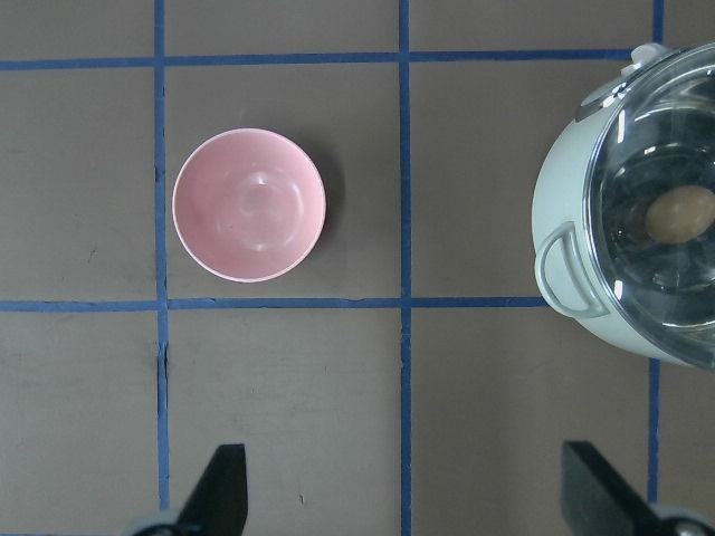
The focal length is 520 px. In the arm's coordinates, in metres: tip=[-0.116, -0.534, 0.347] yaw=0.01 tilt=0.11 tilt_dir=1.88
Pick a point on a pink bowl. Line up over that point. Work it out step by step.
Pink bowl: at (249, 194)
Going straight down, the gripper lands at: (385, 327)
Error right in the picture ≈ -0.130 m
Error up in the picture ≈ 0.130 m
Picture right, in the arm's axes = (cos(yaw), sin(yaw)) = (cos(0.01), sin(0.01)) = (1.000, 0.010)
Picture up, in the arm's axes = (-sin(yaw), cos(yaw)) = (-0.010, 1.000)
Move = error right × picture right + error up × picture up = -0.130 × (1.000, 0.010) + 0.130 × (-0.010, 1.000) = (-0.131, 0.129) m
New position = tip + move = (-0.116, -0.534) + (-0.131, 0.129) = (-0.247, -0.405) m
Length of the move = √((-0.131)² + 0.129²) = 0.184 m
Already lined up (within 0.02 m)? 0.184 ≥ 0.02, so no
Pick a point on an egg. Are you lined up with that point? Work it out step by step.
Egg: at (682, 214)
Going straight down, the gripper lands at: (385, 327)
Error right in the picture ≈ 0.257 m
Error up in the picture ≈ 0.100 m
Picture right, in the arm's axes = (cos(yaw), sin(yaw)) = (cos(0.01), sin(0.01)) = (1.000, 0.010)
Picture up, in the arm's axes = (-sin(yaw), cos(yaw)) = (-0.010, 1.000)
Move = error right × picture right + error up × picture up = 0.257 × (1.000, 0.010) + 0.100 × (-0.010, 1.000) = (0.256, 0.103) m
New position = tip + move = (-0.116, -0.534) + (0.256, 0.103) = (0.140, -0.431) m
Length of the move = √(0.256² + 0.103²) = 0.276 m
Lined up (within 0.02 m)? 0.276 ≥ 0.02, so no
